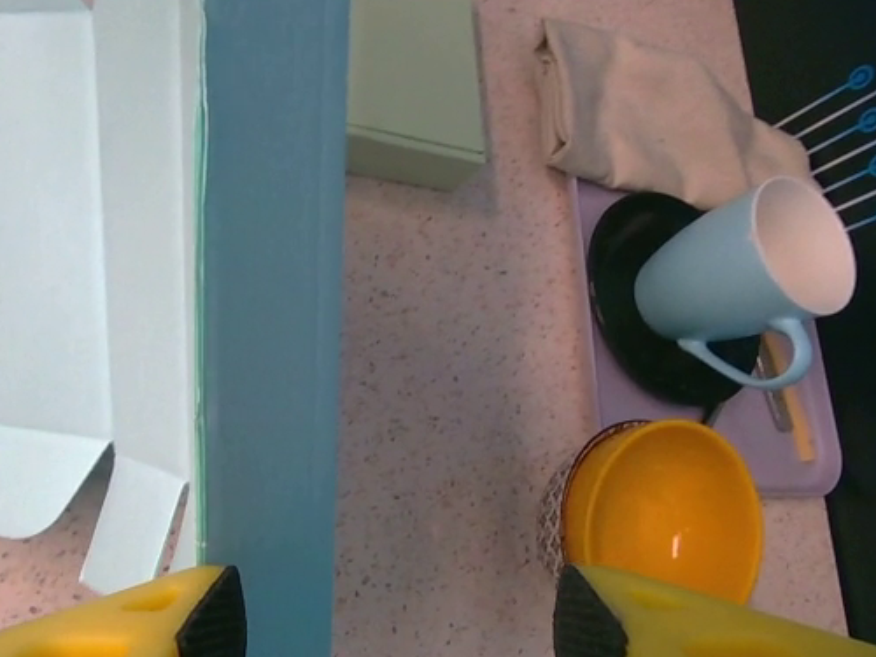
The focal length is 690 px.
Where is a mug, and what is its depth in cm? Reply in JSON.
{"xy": [762, 263], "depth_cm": 35.8}
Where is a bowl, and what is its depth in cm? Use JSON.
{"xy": [661, 503], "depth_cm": 36.8}
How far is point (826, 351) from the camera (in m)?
0.511
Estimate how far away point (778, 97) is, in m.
0.568
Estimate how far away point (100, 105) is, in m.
0.213
